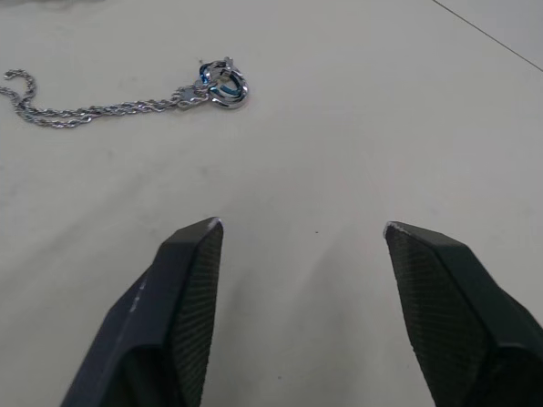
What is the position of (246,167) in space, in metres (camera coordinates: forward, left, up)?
(0.157, 0.011, 0.016)

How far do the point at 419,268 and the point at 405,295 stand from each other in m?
0.014

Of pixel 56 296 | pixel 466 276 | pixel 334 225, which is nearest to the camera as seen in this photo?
pixel 466 276

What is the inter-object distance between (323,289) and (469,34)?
233 millimetres

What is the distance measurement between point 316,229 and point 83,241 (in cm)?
8.8

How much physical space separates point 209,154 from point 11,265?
0.268 ft

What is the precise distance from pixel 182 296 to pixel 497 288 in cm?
5.8

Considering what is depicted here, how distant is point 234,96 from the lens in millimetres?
167

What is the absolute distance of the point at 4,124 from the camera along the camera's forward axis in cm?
14.1

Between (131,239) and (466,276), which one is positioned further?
(131,239)

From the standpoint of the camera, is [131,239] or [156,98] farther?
[156,98]

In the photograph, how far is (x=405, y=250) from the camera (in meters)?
0.091

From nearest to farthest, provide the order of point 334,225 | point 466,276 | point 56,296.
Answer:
1. point 466,276
2. point 56,296
3. point 334,225

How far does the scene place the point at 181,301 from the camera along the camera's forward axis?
0.065 metres

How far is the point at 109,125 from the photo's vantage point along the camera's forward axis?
0.151m

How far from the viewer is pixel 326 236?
145mm

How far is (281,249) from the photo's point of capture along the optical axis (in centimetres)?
13.9

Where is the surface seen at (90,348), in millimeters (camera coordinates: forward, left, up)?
(62, 31, -25)

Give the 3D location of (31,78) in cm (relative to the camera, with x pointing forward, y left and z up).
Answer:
(15.3, 10.3, 5.4)

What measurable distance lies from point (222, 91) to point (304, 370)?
0.400ft

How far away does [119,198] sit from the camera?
13.8 centimetres

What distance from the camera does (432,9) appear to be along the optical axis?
10.11 inches
